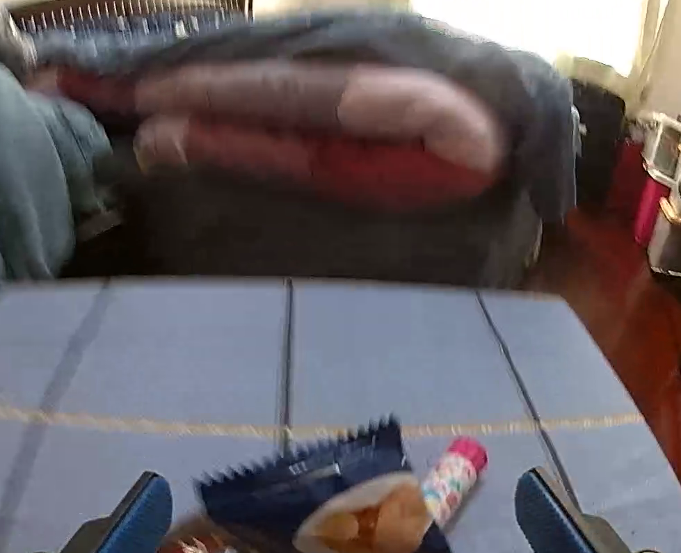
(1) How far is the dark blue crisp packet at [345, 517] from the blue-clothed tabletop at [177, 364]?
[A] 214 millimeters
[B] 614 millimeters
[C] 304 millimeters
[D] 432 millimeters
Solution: [A]
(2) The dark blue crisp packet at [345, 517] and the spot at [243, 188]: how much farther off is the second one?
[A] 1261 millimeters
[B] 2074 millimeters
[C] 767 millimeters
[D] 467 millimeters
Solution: [D]
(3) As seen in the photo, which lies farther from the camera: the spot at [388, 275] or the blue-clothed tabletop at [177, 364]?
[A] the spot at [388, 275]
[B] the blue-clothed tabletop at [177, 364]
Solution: [A]
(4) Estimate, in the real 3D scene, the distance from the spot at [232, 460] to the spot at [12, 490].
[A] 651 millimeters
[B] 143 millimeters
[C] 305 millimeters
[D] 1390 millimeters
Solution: [B]
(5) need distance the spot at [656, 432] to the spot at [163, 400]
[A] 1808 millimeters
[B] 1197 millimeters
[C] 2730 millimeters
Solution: [B]
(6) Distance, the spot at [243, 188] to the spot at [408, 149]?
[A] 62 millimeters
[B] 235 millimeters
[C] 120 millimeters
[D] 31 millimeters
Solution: [B]
